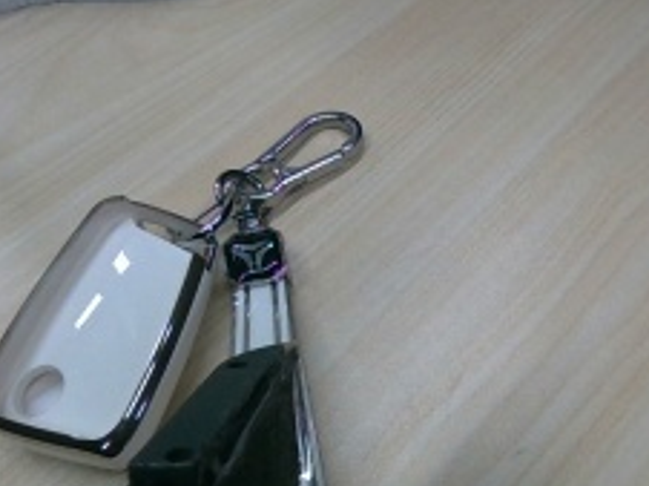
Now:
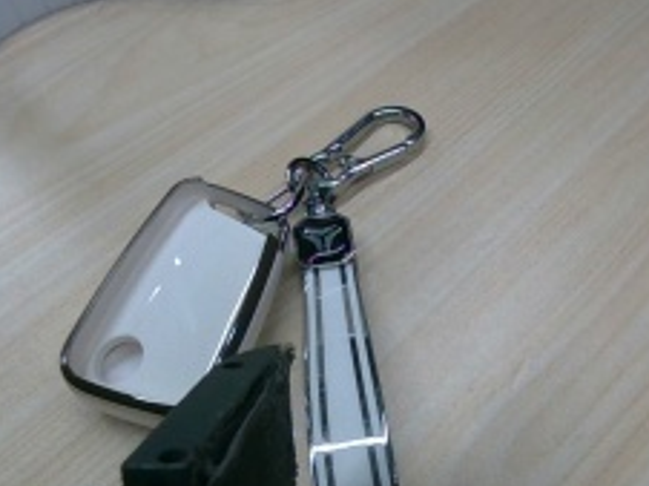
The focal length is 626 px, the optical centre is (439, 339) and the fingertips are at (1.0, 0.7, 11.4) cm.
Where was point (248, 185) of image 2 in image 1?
[177, 201]
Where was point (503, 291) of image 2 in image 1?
[443, 302]
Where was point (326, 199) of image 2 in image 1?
[259, 212]
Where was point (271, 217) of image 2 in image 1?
[198, 234]
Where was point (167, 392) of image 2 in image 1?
[90, 425]
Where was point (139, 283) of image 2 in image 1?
[61, 309]
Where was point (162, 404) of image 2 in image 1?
[81, 438]
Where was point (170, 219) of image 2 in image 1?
[94, 241]
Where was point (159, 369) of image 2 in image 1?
[82, 401]
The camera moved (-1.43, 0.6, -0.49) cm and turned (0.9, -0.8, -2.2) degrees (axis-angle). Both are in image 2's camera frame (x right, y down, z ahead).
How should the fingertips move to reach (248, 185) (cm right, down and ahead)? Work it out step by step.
Match in image 1: (177, 201)
Lens distortion: small
Without the rotation = (177, 201) rotated by (-0.9, 0.8, 2.2) degrees = (193, 202)
Disparity in x = 193 - 248 = -55 px
Pixels from centre = 193 - 439 = -246 px
Depth = (focal length × move right - pixels from centre × move ahead) / disparity = (626 × (-1.43) - (-246) × (-0.49)) / (-55) = (-895.18 - 120.54) / (-55) = -1015.72 / (-55) = 18.5 cm
Right of the camera = (x - centre x) × depth / focal length = (248 - 439) × 18.5 / 626 = -5.6 cm
Down from the camera = (y - centre y) × depth / focal length = (185 - 339) × 18.5 / 626 = -4.6 cm
From the fingertips = (right, down, depth) - fingertips = (-5.6, -4.6, 18.5) - (1.0, 0.7, 11.4) = (-6.6, -5.3, 7.1) cm
If I closed now, would that point be between the fingertips? no
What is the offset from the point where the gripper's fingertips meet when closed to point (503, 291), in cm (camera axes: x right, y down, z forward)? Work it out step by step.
Match in image 1: (443, 302)
Lens distortion: small
Without the rotation = (443, 302) rotated by (-0.9, 0.8, 2.2) degrees = (453, 312)
Disparity in x = 453 - 503 = -50 px
Pixels from centre = 453 - 439 = 14 px
Depth = (focal length × move right - pixels from centre × move ahead) / disparity = (626 × (-1.43) - 14 × (-0.49)) / (-50) = (-895.18 - (-6.86)) / (-50) = -888.32 / (-50) = 17.8 cm
Right of the camera = (x - centre x) × depth / focal length = (503 - 439) × 17.8 / 626 = 1.8 cm
Down from the camera = (y - centre y) × depth / focal length = (291 - 339) × 17.8 / 626 = -1.4 cm
From the fingertips = (right, down, depth) - fingertips = (1.8, -1.4, 17.8) - (1.0, 0.7, 11.4) = (0.8, -2.1, 6.4) cm
If I closed now, would that point be between the fingertips? no
